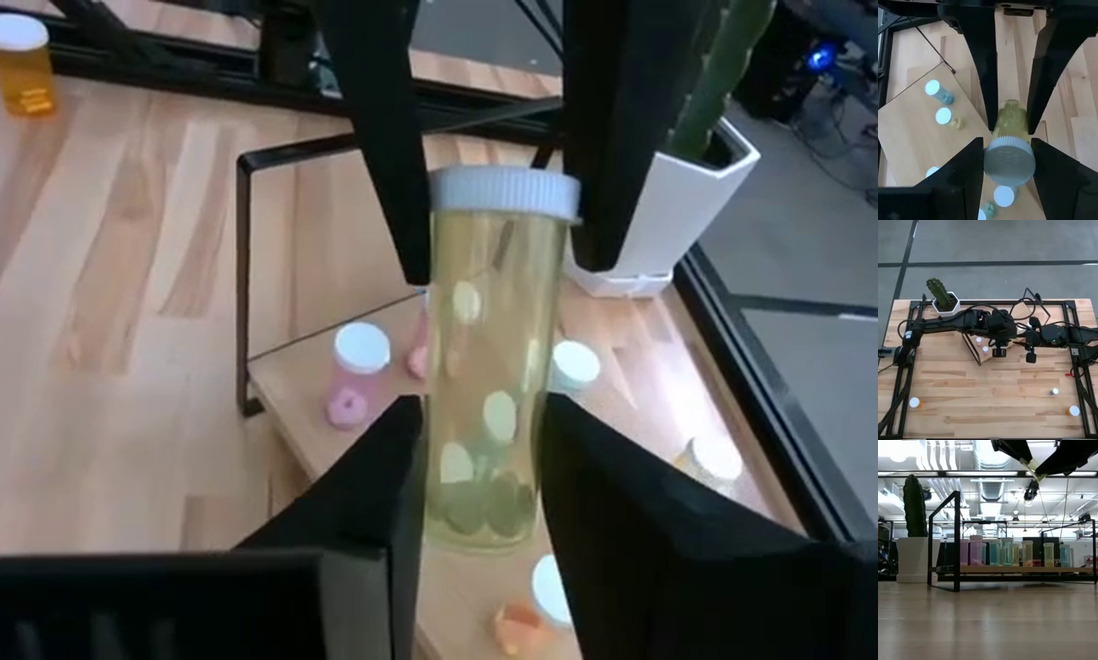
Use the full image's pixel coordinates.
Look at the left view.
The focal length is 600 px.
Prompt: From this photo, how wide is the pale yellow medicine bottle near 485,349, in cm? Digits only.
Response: 1.9

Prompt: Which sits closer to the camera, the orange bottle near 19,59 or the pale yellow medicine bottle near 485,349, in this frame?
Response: pale yellow medicine bottle

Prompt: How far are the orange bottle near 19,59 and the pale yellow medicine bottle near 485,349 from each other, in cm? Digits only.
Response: 53.0

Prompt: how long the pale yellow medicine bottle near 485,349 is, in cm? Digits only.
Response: 6.1

